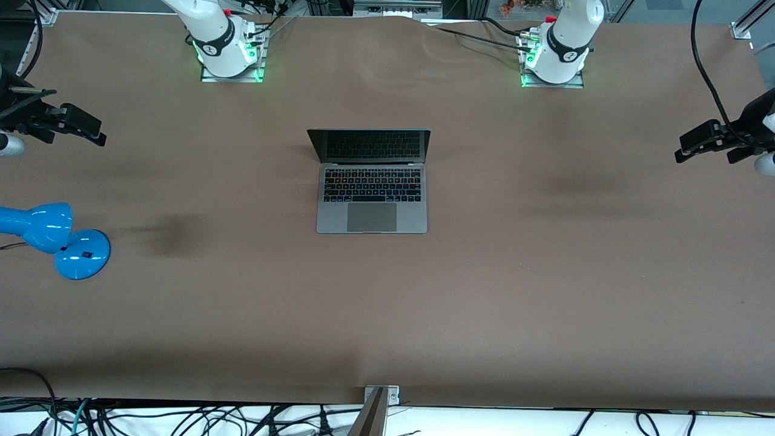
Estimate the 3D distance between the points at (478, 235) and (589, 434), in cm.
54.2
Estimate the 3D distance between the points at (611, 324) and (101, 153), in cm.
151.1
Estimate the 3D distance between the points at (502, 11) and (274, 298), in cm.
198.5
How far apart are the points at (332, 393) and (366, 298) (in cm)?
24.0
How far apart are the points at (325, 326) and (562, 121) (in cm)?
92.2
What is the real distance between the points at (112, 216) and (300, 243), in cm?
53.6
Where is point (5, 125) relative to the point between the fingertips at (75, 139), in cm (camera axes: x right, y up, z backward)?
0.2, -0.5, 12.8
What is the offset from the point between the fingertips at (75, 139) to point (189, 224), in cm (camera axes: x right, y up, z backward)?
-1.3, -15.4, -41.6
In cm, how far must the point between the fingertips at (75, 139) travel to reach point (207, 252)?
45.8
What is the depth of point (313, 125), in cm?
120.8
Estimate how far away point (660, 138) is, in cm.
118.9
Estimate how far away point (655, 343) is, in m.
1.000
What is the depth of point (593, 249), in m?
1.080
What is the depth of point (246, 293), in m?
1.039
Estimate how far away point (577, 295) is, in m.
1.040
